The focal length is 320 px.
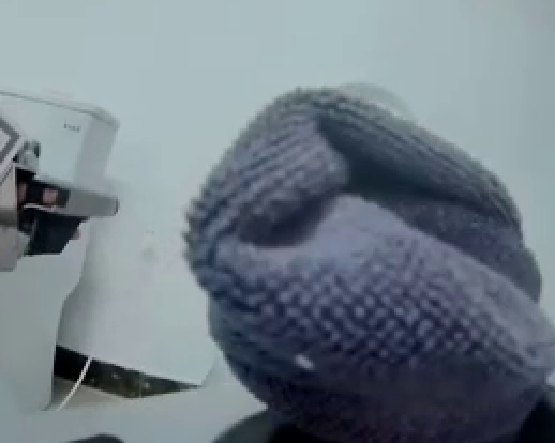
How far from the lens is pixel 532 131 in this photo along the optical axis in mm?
921

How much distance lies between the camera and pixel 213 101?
0.997 metres

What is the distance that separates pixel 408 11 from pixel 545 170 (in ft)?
2.683

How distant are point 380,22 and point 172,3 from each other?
2.346 ft

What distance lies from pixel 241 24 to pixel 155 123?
407 millimetres

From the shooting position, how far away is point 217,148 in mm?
981

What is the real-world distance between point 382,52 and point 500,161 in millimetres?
576

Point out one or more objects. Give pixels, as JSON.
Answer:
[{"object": "knitted cloth", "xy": [367, 281]}]

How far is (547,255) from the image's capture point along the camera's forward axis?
2.885ft

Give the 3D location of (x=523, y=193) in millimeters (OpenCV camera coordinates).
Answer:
(853, -96, 908)

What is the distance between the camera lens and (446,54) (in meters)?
0.967

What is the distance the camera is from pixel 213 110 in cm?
99.5

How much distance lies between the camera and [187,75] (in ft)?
3.321

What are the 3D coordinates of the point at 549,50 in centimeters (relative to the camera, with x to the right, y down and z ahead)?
(110.1, -78.2, 93.8)

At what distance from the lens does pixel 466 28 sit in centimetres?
97.1
